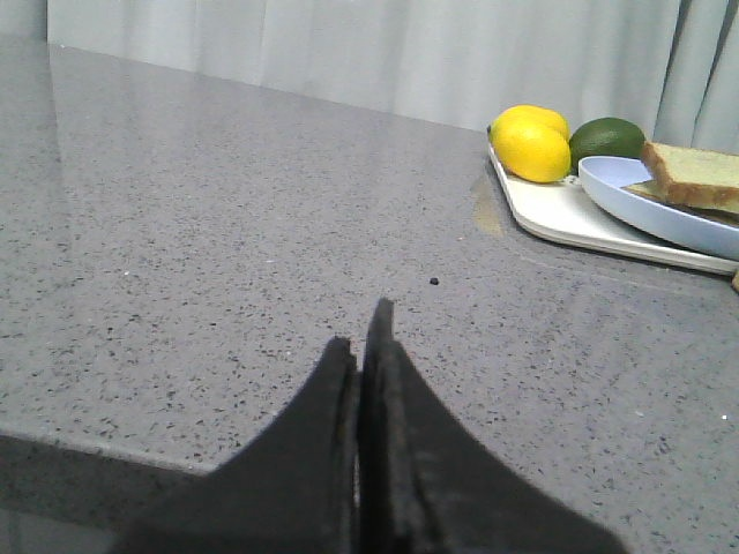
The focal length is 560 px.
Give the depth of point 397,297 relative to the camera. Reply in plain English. In camera coordinates, point 397,297 has a depth of 31.5 cm.
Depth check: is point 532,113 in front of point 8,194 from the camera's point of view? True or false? false
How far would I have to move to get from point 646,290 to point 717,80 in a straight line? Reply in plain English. Measured point to point, point 646,290 and point 717,80 are 47.7 cm apart.
